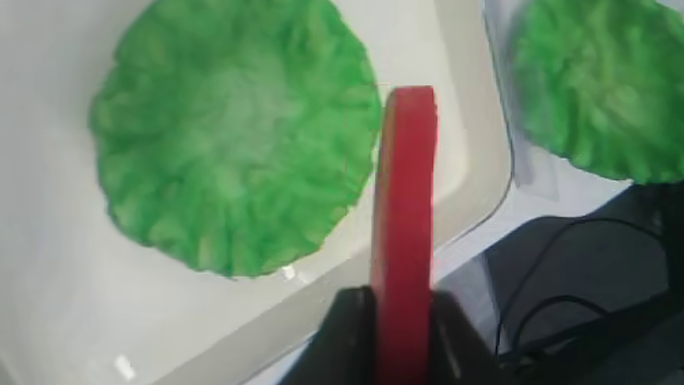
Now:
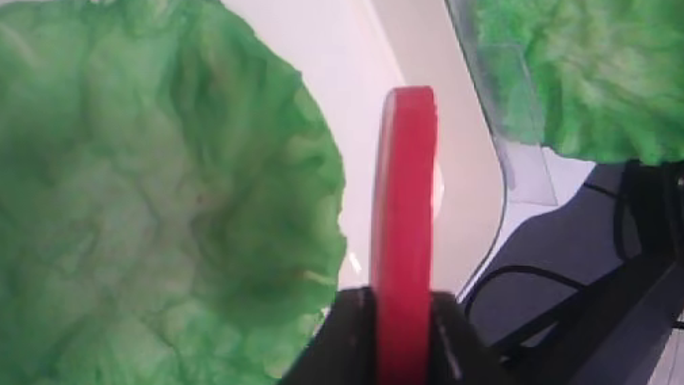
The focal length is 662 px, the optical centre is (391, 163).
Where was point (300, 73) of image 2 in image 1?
[366, 49]
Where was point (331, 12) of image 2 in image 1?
[403, 18]
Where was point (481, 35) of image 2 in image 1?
[520, 57]
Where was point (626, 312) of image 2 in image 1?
[638, 337]
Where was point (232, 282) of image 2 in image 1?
[293, 167]
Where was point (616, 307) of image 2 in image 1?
[631, 331]
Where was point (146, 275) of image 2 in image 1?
[244, 144]
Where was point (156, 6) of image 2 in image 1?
out of view
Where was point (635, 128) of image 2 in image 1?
[631, 152]
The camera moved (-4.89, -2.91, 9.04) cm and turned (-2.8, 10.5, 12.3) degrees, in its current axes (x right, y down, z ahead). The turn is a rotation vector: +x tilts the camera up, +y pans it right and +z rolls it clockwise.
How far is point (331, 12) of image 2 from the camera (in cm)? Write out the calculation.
Same point in image 1: (403, 18)
Lens distortion: small
Corrected for the turn = (403, 18) rotated by (2.8, -10.5, -12.3) degrees = (245, -5)
Parallax in x = 245 - 331 = -86 px
Pixels from centre = 245 - 391 = -146 px
Depth = (focal length · move right - pixels from centre · move ahead) / parallax = (662 · (-4.89) - (-146) · 9.04) / (-86) = (-3237.18 - (-1319.84)) / (-86) = -1917.34 / (-86) = 22.3 cm
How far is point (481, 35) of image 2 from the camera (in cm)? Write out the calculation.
Same point in image 1: (520, 57)
Lens distortion: small
Corrected for the turn = (520, 57) rotated by (2.8, -10.5, -12.3) degrees = (370, 14)
Parallax in x = 370 - 481 = -111 px
Pixels from centre = 370 - 391 = -21 px
Depth = (focal length · move right - pixels from centre · move ahead) / parallax = (662 · (-4.89) - (-21) · 9.04) / (-111) = (-3237.18 - (-189.84)) / (-111) = -3047.34 / (-111) = 27.5 cm
